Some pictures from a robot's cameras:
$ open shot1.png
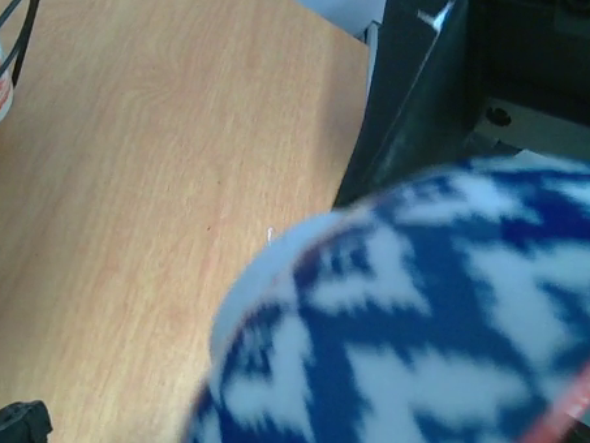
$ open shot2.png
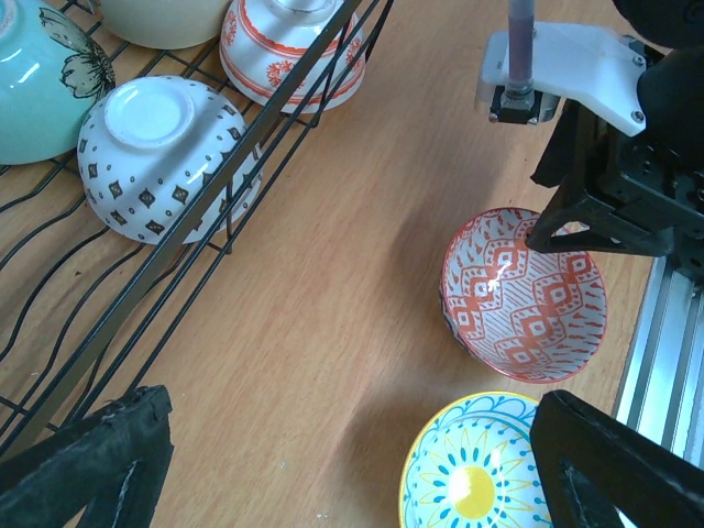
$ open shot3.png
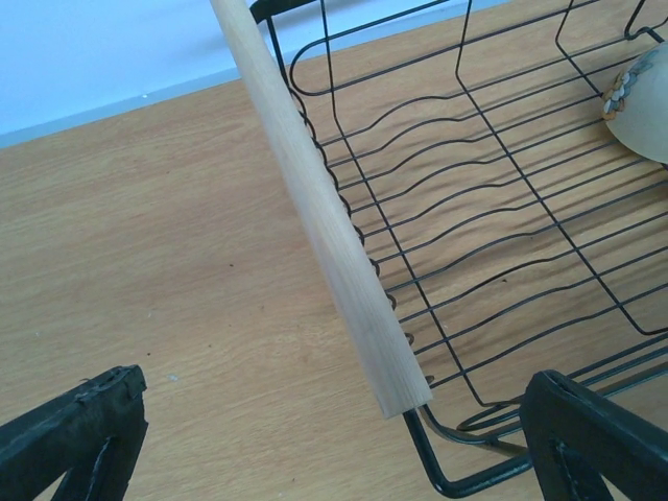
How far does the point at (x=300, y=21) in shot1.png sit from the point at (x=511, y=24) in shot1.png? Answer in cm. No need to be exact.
56 centimeters

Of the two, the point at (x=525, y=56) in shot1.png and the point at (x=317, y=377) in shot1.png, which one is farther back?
the point at (x=525, y=56) in shot1.png

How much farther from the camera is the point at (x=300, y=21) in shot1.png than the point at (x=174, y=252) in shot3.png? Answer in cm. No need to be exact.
25 centimeters

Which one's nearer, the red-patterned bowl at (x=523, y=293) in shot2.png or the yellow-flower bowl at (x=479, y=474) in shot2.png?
the yellow-flower bowl

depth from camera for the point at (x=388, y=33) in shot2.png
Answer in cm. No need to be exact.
40 centimeters

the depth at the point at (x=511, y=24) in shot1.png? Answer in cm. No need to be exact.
11 centimeters

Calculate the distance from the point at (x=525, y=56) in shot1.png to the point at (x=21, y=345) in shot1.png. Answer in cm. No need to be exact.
29 centimeters

